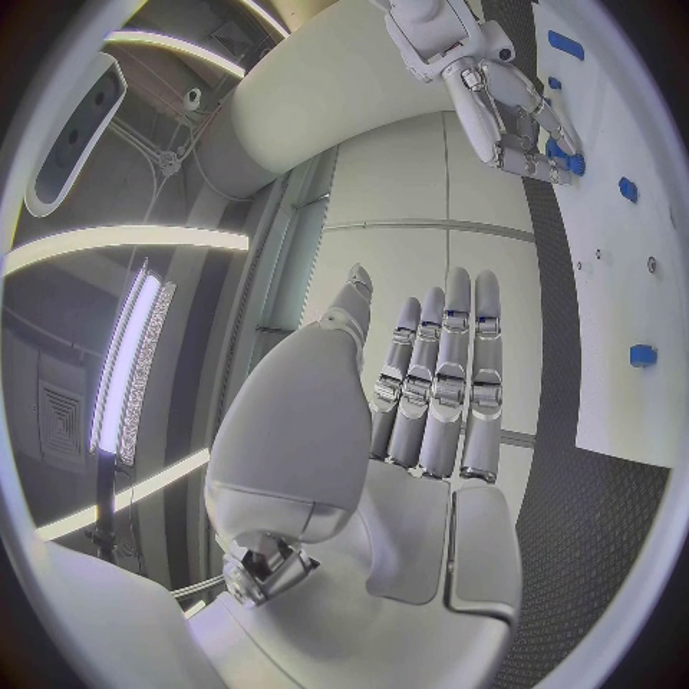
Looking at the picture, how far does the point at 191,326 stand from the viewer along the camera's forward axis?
1.472m

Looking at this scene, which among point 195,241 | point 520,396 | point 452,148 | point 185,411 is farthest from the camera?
point 185,411

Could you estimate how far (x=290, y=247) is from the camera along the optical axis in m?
1.870

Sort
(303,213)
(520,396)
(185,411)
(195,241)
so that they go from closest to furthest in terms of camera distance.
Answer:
(520,396)
(195,241)
(185,411)
(303,213)

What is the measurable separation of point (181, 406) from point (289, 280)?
146.1cm

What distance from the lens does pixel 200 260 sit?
4.821 ft

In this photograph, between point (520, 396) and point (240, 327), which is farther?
point (240, 327)

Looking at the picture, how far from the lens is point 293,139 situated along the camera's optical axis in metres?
1.041

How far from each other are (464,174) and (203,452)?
257.6cm

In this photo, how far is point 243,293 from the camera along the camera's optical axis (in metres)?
1.631

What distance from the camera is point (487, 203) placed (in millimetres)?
807

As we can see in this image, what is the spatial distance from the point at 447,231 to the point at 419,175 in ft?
1.236

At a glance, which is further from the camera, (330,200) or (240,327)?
(240,327)

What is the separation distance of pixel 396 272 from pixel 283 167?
1175mm

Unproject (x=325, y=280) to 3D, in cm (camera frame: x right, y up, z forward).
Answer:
(-14.7, 33.9, 120.0)

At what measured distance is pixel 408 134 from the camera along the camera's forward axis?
104.4cm

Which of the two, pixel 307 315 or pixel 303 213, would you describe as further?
pixel 303 213

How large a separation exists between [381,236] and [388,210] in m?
0.153

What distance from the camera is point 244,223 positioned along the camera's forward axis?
1680 mm

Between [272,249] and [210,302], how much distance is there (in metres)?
0.744

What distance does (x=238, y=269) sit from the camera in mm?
1557

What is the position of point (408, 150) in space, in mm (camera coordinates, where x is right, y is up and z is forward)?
(411, 1081, 1035)

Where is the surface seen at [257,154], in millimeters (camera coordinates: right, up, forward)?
(-671, 1146, 1082)
